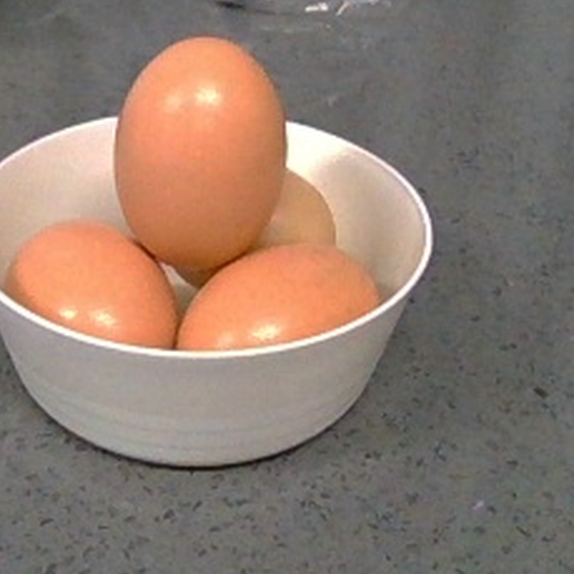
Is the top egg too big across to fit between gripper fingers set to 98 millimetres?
no

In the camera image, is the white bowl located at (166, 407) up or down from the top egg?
down

